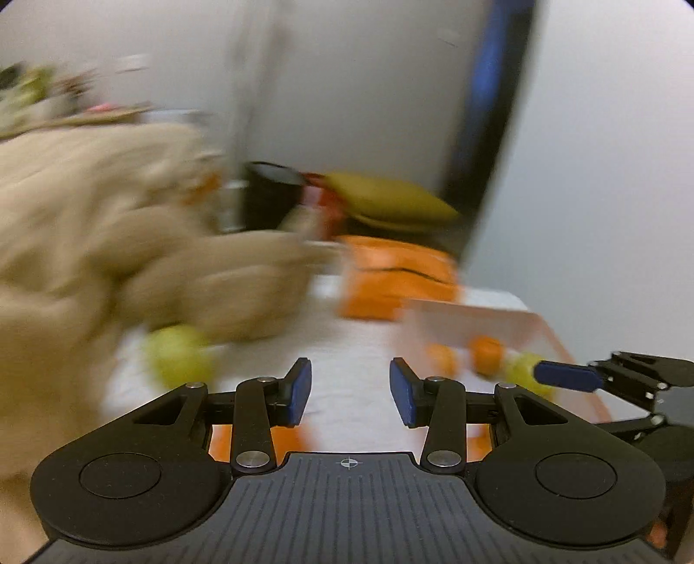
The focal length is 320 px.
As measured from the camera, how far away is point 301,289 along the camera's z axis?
315 millimetres

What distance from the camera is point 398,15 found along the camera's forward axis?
4.251 ft

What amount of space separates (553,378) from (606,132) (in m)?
0.65

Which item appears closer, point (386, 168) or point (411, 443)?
point (411, 443)

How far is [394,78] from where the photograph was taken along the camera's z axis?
150.8cm

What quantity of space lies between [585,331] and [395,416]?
57.6cm

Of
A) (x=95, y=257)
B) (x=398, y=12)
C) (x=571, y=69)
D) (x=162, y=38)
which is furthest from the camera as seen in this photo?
(x=398, y=12)

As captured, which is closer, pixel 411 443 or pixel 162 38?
pixel 411 443

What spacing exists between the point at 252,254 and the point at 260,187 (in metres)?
1.33

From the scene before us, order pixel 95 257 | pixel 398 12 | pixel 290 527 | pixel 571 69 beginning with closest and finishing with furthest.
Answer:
pixel 290 527
pixel 95 257
pixel 571 69
pixel 398 12

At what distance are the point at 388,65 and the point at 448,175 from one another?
78.5 cm

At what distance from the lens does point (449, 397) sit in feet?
0.29

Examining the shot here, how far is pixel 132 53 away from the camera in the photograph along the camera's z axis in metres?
1.10

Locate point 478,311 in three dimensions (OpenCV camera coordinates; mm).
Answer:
(148, 28, 348)

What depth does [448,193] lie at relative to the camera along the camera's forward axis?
1971mm

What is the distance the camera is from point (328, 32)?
4.288ft

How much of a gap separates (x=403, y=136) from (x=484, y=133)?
0.63 metres

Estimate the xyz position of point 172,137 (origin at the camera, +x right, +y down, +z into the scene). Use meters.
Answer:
(-0.325, -0.277, 0.495)

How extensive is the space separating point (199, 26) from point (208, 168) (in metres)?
1.28

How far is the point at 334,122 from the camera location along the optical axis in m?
1.60

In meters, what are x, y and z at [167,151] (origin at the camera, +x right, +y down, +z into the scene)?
(-0.309, -0.232, 0.460)

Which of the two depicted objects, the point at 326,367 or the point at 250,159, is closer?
the point at 326,367

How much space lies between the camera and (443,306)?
0.34m
